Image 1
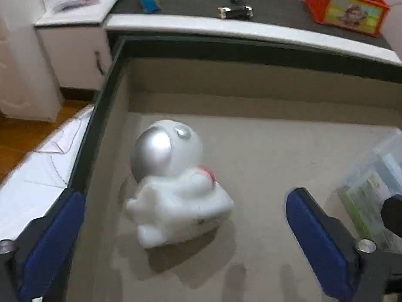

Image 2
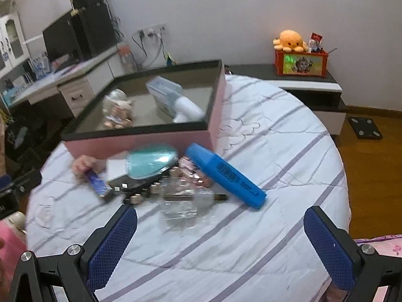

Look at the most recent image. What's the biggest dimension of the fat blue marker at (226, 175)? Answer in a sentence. Measured along its longest side, the fat blue marker at (226, 175) is about 107 mm.
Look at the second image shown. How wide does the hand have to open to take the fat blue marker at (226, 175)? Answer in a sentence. From the image, the width of the fat blue marker at (226, 175) is estimated at 25 mm.
